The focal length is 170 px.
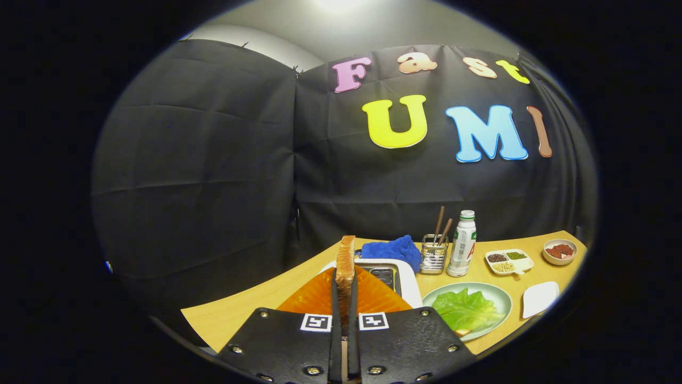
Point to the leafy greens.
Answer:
(465, 310)

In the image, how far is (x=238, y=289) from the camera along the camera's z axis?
2.088 feet

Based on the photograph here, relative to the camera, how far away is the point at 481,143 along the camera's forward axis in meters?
0.532

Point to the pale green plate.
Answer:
(501,299)

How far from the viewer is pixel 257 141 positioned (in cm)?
78.7

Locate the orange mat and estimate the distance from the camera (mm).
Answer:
[319,295], 92 mm

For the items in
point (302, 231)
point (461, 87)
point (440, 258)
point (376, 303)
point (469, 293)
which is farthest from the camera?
point (302, 231)

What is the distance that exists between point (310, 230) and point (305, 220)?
80mm

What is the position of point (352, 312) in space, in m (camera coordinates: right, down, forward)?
(0.003, 0.068, 0.072)

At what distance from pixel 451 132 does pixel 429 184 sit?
289 mm

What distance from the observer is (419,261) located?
0.413 m

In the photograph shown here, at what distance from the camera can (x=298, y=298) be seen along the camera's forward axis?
0.284ft

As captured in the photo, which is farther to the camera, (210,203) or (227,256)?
(227,256)

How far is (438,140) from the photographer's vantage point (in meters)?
0.636

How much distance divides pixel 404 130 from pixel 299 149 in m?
0.628

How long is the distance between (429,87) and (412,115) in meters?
0.222

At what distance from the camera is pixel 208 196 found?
22.34 inches

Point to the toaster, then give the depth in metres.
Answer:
(394, 269), 0.205 metres

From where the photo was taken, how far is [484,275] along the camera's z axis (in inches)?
12.31

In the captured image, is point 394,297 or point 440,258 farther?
point 440,258

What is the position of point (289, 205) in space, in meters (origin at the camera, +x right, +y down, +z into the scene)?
(-0.345, 0.043, 0.987)
